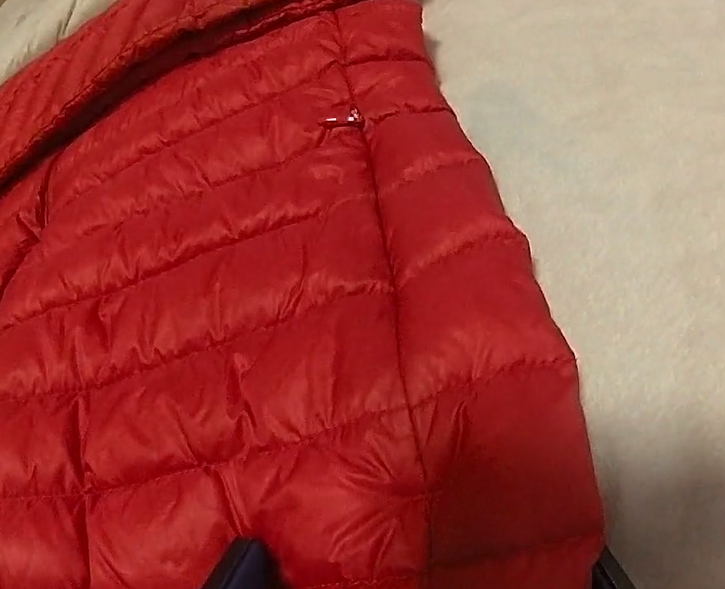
Operator: The spot at (345, 243) — depth?
a: 66 millimetres b: 140 millimetres c: 96 millimetres d: 45 millimetres
Robot: b: 140 millimetres
Operator: How far into the scene is the spot at (111, 151), counting from the camera?
a: 207 millimetres b: 62 millimetres c: 114 millimetres d: 377 millimetres
Robot: a: 207 millimetres
Operator: please estimate depth for the spot at (574, 108)
a: 167 millimetres b: 259 millimetres c: 69 millimetres d: 108 millimetres
Robot: a: 167 millimetres
Operator: What distance separates the spot at (307, 44) from the camera?
a: 347 millimetres b: 204 millimetres
Robot: b: 204 millimetres
Operator: What's the distance to the spot at (169, 556) from the camera position?
a: 106 millimetres b: 12 millimetres c: 51 millimetres d: 24 millimetres
Robot: a: 106 millimetres
Operator: Give the depth of the spot at (421, 570) relative to the camera.
a: 41 millimetres b: 60 millimetres c: 28 millimetres d: 89 millimetres
Robot: d: 89 millimetres
Operator: Estimate depth: the spot at (100, 283).
a: 324 millimetres b: 162 millimetres c: 648 millimetres
Robot: b: 162 millimetres
